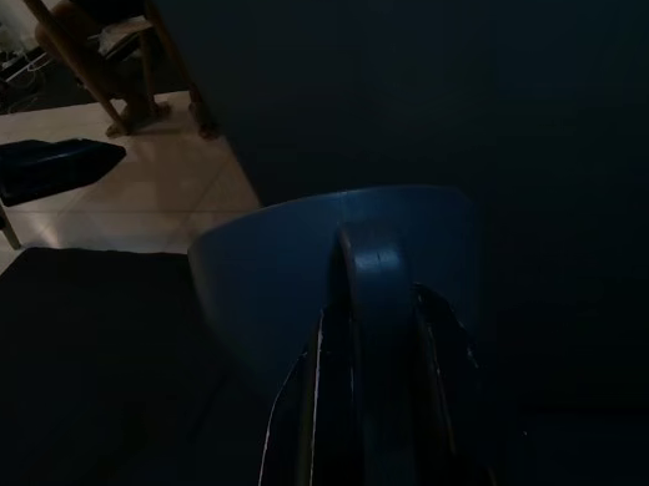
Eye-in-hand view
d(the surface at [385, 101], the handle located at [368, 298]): 35.3 centimetres.
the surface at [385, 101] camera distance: 42.0 centimetres.
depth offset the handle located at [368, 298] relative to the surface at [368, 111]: -33.6 centimetres.
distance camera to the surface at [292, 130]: 46.6 centimetres.
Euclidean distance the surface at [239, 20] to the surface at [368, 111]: 13.0 centimetres.
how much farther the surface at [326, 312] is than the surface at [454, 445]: 2.7 centimetres.
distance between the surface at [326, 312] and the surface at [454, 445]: 3.5 centimetres.
